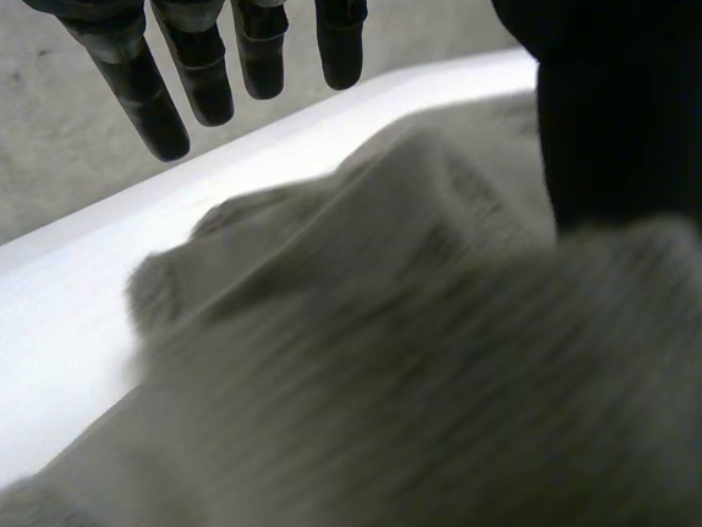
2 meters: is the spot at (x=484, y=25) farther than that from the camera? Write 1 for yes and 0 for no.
0
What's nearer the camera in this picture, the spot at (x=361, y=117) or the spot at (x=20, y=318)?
the spot at (x=20, y=318)
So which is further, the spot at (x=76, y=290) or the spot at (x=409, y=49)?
the spot at (x=409, y=49)
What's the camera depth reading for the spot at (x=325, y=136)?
~0.503 meters
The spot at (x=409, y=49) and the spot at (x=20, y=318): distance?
~0.805 meters
